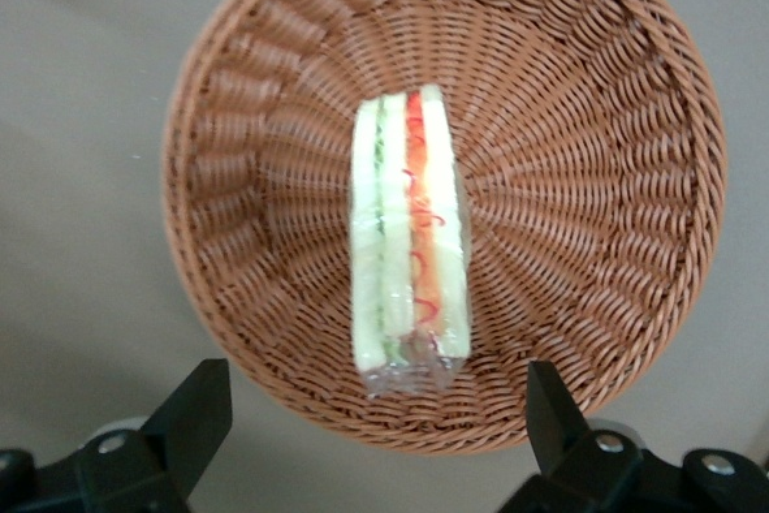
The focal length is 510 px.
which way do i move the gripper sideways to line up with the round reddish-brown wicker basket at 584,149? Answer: right
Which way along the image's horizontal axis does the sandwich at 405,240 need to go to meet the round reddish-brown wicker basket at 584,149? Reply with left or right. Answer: right
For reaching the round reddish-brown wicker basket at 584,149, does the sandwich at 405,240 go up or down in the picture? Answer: up
